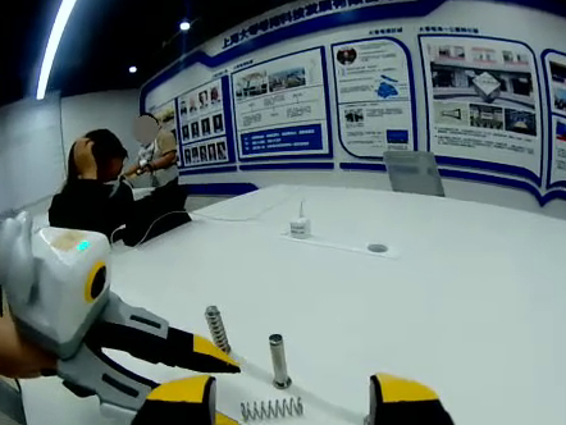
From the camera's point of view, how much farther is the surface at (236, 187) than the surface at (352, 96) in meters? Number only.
1.2

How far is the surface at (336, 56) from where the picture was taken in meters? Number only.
2.1

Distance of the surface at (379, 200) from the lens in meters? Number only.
0.9

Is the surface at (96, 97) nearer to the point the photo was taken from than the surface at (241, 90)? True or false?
False.

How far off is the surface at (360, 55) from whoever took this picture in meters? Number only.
1.9

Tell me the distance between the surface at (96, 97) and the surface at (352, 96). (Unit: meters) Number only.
4.1

